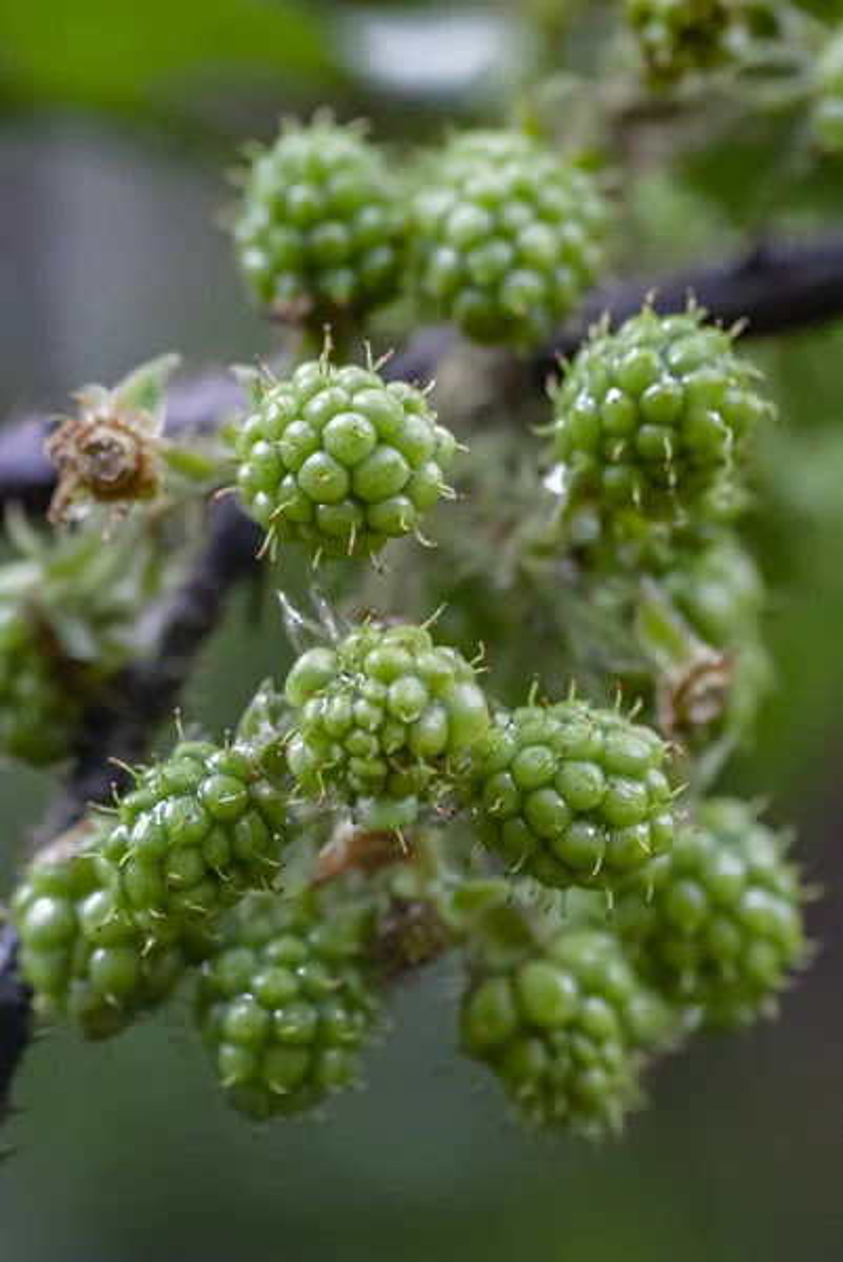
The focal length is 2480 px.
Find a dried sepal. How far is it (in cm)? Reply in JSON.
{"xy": [112, 444], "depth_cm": 14.9}
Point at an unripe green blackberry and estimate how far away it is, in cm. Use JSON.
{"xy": [341, 459], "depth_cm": 13.5}
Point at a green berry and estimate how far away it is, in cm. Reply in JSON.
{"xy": [720, 918], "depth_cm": 16.3}
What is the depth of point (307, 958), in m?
0.151
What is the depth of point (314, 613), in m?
0.139
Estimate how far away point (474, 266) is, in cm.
16.4
